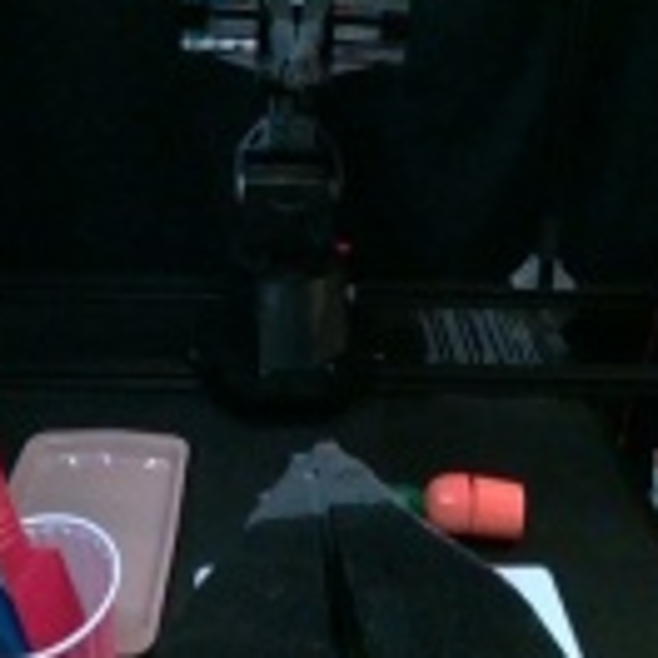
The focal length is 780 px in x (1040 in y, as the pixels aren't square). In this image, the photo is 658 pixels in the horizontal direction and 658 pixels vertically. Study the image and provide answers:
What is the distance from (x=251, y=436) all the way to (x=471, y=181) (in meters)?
0.348

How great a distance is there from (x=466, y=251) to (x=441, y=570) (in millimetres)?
810

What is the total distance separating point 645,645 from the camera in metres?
0.528

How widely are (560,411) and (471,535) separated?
190 mm

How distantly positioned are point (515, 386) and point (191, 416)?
0.306m

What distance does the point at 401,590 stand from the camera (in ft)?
0.305

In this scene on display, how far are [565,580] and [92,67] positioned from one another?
0.606m

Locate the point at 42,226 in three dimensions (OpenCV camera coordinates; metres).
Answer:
(-0.327, -0.087, 0.876)

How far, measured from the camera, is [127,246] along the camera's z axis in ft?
2.918

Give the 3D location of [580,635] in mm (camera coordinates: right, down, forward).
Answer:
(172, 157, 533)

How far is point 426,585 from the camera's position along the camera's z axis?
0.305ft

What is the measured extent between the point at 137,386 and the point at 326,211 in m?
0.220

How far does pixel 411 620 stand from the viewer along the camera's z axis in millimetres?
87

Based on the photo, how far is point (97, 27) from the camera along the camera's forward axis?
816 millimetres

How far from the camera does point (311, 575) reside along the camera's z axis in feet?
0.317

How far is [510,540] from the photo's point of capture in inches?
23.57

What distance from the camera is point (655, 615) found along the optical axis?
550mm

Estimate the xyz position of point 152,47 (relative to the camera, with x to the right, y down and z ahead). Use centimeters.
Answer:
(-18.7, -22.3, 82.3)
